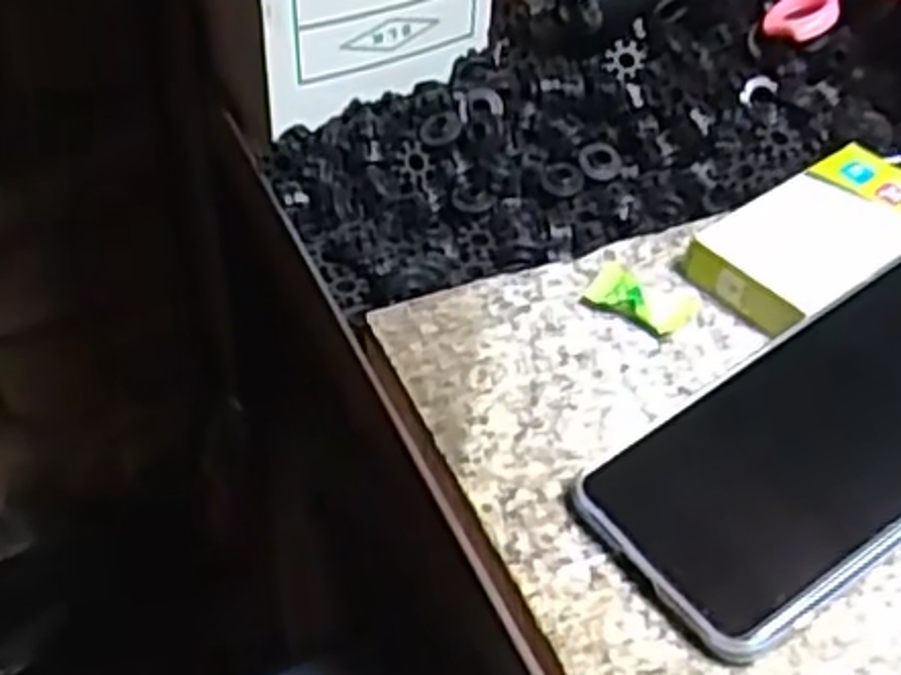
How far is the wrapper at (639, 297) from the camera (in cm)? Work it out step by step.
Opposite edges: (594, 276), (691, 322)
Physical size: about 3.9 cm
Size in pixels = sqrt((691 - 594)^2 + (322 - 276)^2) = 107 px
Focal length: about 1140 px
Depth = focal length * physical size / size in pixels = 1140 * 3.9 / 107 = 41.6 cm
